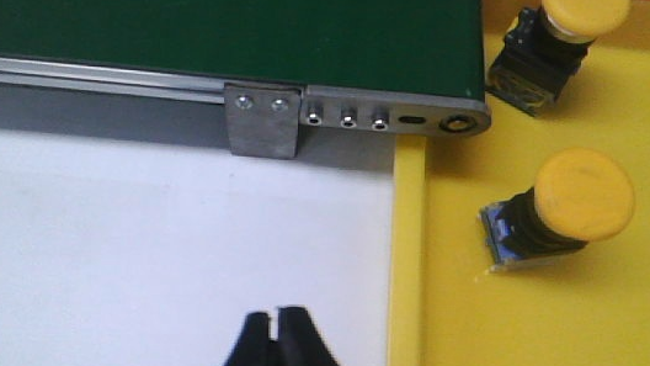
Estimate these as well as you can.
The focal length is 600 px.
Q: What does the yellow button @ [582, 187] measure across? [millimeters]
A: 36 millimeters, roughly.
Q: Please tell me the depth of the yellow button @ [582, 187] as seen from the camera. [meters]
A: I'd estimate 0.234 meters.
